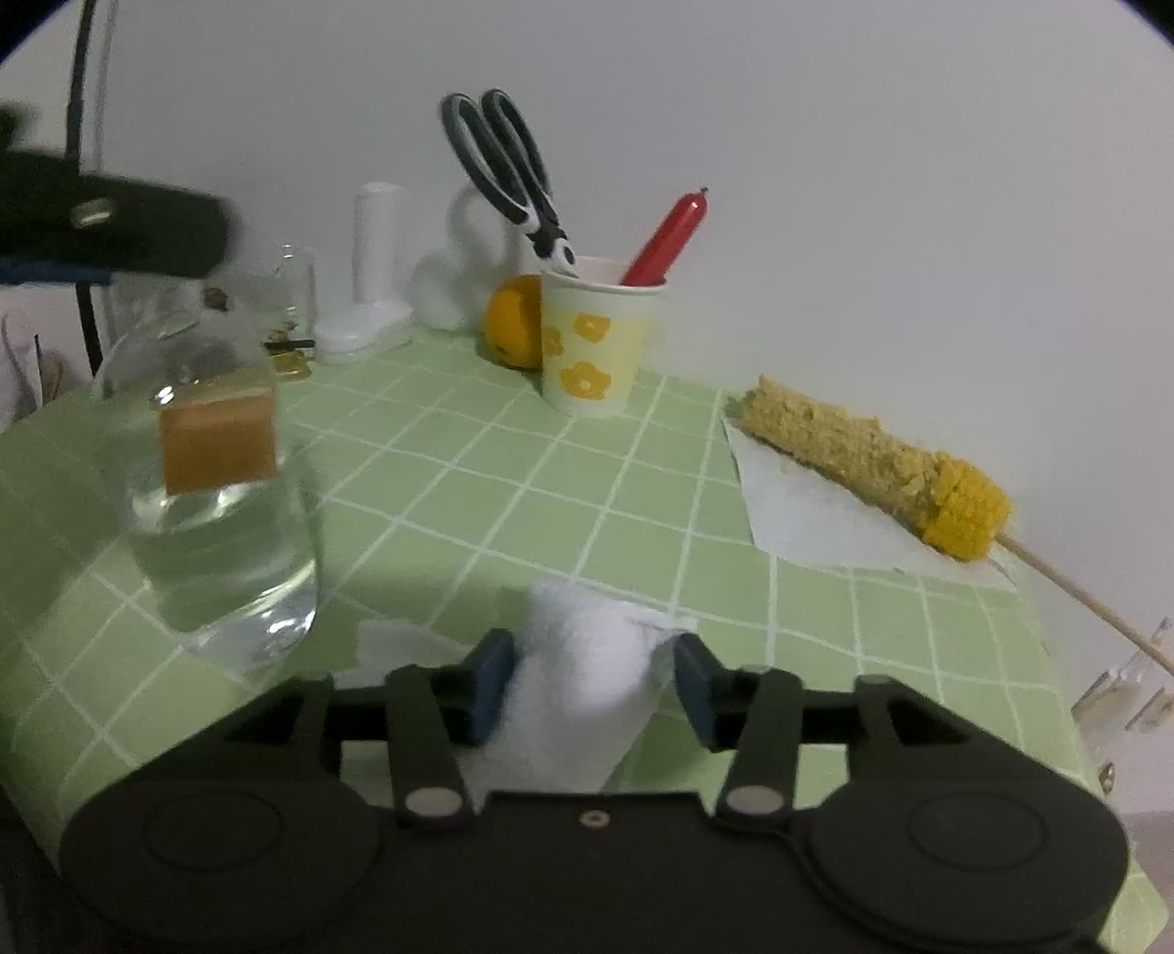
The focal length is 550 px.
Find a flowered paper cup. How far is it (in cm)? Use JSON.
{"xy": [596, 323], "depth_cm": 26.7}
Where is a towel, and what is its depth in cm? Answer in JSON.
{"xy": [593, 674], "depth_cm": 12.2}
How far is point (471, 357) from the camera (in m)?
0.355
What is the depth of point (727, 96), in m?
0.256
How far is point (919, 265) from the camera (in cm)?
28.0
